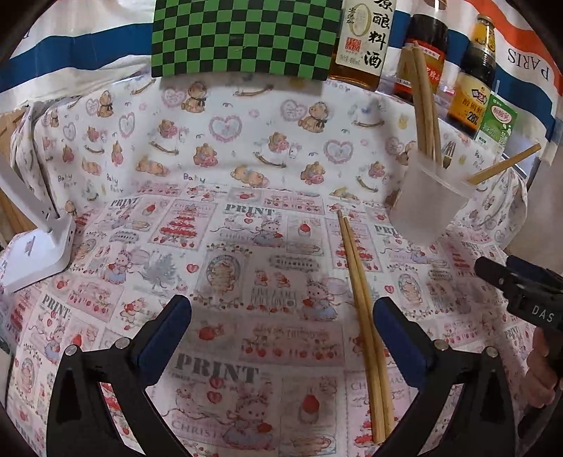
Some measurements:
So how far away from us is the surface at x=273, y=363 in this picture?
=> It's roughly 0.121m from the lens.
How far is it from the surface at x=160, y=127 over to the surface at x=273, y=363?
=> Straight line: 0.258m.
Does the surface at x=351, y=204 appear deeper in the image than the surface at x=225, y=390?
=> yes
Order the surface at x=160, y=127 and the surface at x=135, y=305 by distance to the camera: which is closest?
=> The surface at x=135, y=305 is in front.
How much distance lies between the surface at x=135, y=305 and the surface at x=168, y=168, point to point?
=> Close to 0.177m.
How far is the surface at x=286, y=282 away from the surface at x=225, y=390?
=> Looks like 0.096m.
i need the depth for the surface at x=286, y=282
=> Depth: 0.171m.
